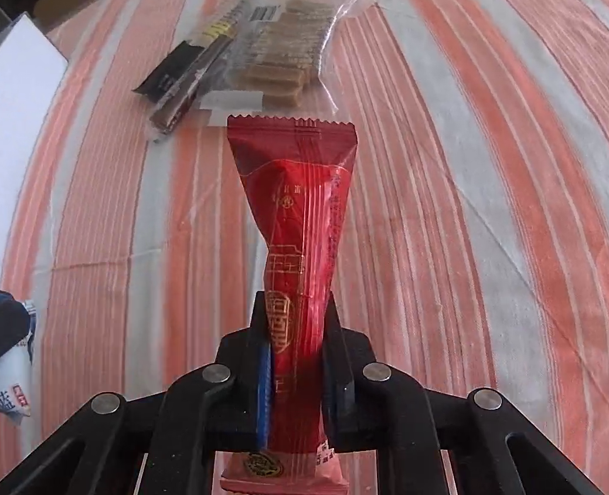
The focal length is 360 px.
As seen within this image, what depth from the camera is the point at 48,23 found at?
74.83 inches

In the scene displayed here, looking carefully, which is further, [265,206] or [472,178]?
[472,178]

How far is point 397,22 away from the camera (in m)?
0.21

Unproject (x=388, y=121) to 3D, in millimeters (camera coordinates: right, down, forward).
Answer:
(47, -68, 186)

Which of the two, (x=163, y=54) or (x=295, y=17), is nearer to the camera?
(x=295, y=17)

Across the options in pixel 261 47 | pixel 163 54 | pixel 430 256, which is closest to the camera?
pixel 430 256

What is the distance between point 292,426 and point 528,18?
0.29 metres

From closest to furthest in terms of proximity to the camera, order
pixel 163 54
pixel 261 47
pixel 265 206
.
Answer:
pixel 265 206, pixel 261 47, pixel 163 54

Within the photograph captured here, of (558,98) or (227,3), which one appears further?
(227,3)

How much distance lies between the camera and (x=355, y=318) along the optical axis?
15.5 cm

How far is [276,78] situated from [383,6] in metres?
0.12

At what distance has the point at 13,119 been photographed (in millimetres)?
276

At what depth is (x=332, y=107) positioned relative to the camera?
0.20 meters

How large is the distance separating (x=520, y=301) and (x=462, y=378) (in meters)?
0.04

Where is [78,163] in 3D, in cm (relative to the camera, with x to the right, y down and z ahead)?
(-18.5, -6.5, 24.9)

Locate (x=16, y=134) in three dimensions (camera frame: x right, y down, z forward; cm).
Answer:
(-30.7, -11.2, 28.1)

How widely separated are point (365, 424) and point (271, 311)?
3.9 centimetres

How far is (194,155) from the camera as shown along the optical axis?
214mm

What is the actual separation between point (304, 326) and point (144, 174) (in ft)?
0.59

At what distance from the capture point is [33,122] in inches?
12.05

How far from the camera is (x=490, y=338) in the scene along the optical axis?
13.6 cm

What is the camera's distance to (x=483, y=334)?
13.7 cm

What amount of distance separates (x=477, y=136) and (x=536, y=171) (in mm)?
37
